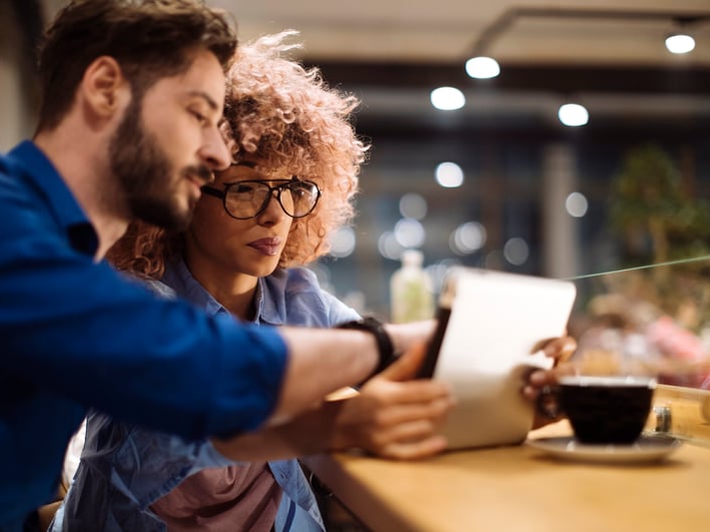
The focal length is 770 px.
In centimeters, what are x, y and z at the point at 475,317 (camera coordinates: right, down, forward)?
(16, 7, 102)

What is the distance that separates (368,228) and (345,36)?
6.46 metres

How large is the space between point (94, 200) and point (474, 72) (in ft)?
10.0

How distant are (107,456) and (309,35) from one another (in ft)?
17.9

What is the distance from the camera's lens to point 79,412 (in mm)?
1043

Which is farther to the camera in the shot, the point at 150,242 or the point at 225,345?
the point at 150,242

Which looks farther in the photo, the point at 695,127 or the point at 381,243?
the point at 381,243

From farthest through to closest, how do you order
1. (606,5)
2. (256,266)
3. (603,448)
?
(606,5) → (256,266) → (603,448)

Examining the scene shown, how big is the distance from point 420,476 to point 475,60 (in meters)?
3.13

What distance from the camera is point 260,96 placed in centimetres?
168

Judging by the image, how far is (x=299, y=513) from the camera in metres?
1.58

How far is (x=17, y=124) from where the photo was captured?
5.85 m

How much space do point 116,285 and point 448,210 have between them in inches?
633

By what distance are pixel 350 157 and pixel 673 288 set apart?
53.7 inches

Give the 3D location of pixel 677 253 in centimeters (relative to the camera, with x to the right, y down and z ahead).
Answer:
(206, -8, 494)

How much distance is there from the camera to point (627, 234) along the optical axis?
547 centimetres

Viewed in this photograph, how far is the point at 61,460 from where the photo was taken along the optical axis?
1.04 metres

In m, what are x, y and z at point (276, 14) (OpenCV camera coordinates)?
(-0.60, -1.92, 5.89)

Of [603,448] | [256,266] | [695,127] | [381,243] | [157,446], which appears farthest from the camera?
[381,243]

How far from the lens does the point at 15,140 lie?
18.5ft

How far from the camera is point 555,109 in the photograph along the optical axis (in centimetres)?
894

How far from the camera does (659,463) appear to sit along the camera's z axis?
1.03 metres
